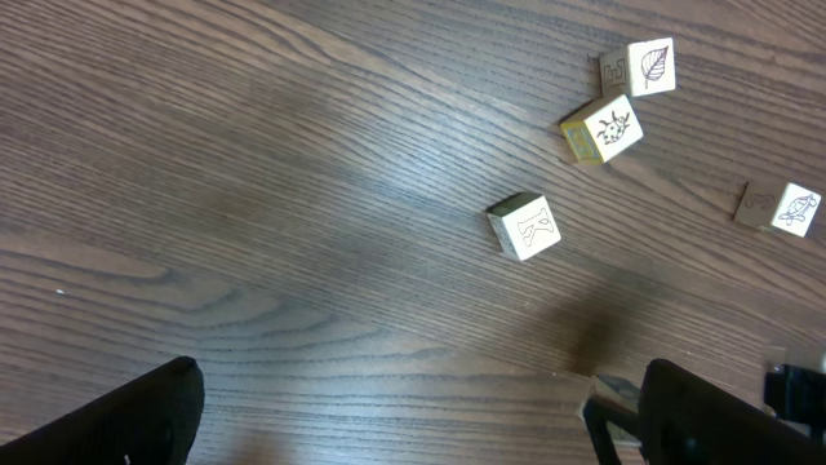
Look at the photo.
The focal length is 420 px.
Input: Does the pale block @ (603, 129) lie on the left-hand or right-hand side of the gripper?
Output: Right.
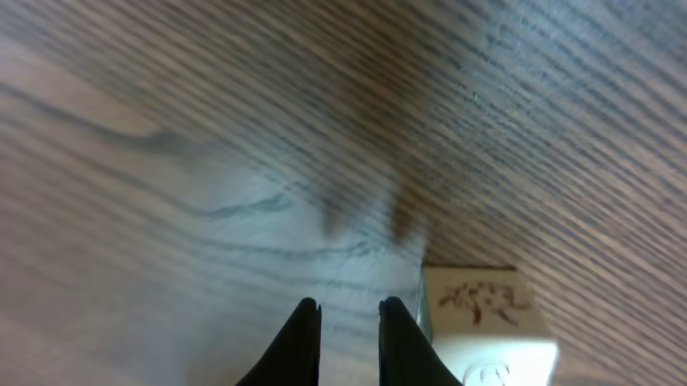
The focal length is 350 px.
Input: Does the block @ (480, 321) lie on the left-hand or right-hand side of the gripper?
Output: Right.
